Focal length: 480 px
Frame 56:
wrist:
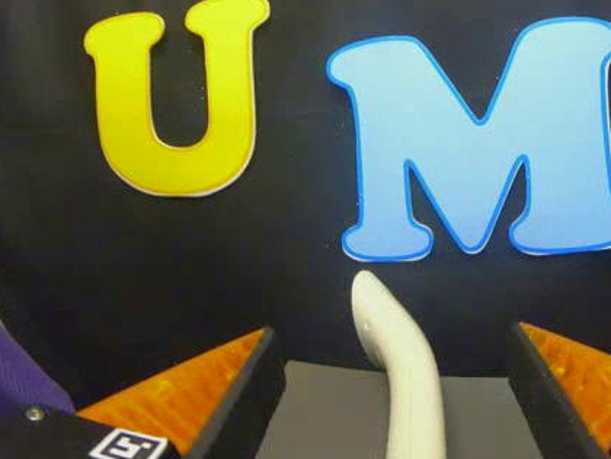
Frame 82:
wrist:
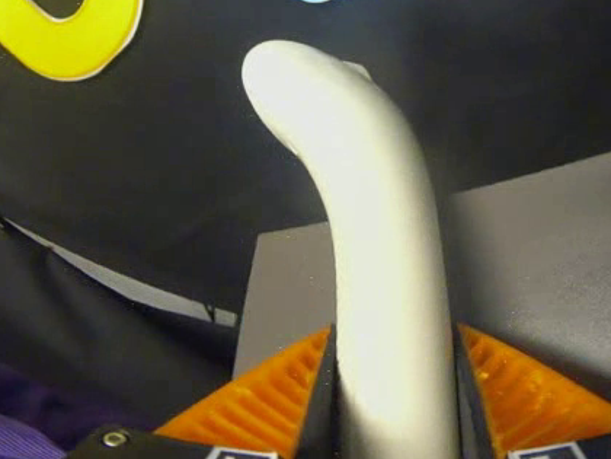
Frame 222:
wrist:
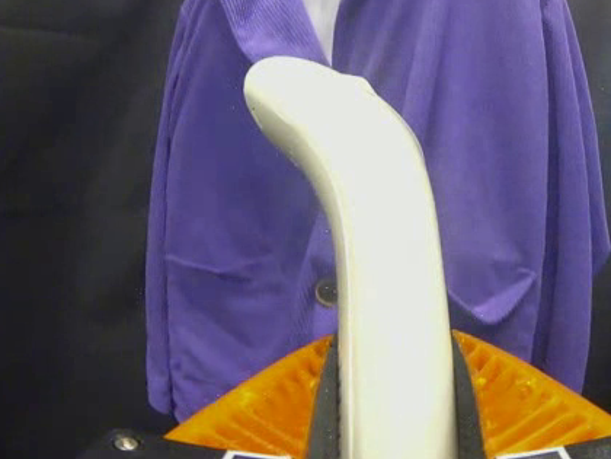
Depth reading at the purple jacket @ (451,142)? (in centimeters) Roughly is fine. Approximately 31 cm
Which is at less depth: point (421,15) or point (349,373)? Point (349,373)
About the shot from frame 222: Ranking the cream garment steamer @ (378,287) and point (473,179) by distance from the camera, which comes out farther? Point (473,179)
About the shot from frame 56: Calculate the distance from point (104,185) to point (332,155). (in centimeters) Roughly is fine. Approximately 35 cm
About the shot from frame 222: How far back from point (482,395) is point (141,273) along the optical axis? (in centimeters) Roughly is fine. Approximately 90 cm
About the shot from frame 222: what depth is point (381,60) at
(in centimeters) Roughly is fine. Approximately 32 cm
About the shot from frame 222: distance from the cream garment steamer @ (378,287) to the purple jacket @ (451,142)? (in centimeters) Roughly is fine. Approximately 22 cm
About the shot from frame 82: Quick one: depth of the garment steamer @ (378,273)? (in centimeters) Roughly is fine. Approximately 14 cm
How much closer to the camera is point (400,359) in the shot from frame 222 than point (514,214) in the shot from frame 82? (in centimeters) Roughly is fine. 7 cm
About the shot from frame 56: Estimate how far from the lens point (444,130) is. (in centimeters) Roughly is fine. Approximately 51 cm
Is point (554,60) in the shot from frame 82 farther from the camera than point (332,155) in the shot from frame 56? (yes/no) No
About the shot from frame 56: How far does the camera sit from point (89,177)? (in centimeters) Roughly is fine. Approximately 66 cm
